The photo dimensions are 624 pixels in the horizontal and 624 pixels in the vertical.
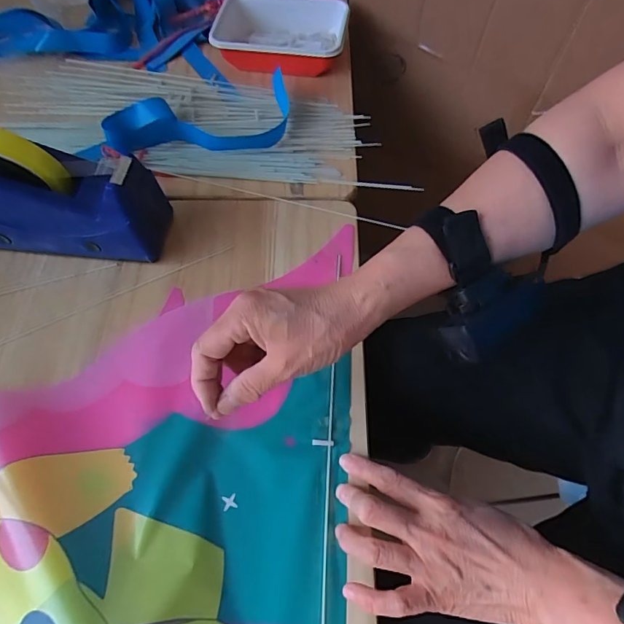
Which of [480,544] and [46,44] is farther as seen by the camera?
[46,44]

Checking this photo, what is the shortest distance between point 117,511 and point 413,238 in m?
0.297

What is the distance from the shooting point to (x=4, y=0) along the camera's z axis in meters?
0.572

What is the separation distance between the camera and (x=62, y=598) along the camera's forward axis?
0.997 ft

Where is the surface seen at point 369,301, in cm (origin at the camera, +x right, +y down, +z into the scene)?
(3.7, -0.7, 27.4)

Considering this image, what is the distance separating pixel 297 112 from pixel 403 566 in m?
0.479

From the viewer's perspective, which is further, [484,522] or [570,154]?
[484,522]

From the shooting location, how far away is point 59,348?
1.345ft

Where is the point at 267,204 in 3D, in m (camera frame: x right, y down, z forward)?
(-0.048, -0.118, 0.477)

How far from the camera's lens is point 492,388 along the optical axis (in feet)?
1.238

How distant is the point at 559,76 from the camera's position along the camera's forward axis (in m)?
0.521

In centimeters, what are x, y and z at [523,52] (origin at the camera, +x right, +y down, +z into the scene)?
(25.1, -30.9, 50.4)

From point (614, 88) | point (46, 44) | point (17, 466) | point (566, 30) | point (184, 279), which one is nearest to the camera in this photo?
point (614, 88)

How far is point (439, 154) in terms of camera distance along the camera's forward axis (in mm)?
685

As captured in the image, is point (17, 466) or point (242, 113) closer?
point (17, 466)

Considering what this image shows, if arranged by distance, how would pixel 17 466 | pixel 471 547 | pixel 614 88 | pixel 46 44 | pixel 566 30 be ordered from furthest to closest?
pixel 46 44, pixel 566 30, pixel 17 466, pixel 471 547, pixel 614 88

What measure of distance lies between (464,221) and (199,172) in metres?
0.330

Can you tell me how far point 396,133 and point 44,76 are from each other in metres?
0.498

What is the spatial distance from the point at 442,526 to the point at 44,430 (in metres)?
0.314

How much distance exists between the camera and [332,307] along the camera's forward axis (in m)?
0.276

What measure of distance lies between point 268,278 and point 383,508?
23.8 cm

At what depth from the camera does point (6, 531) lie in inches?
12.81

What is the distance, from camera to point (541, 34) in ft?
1.603
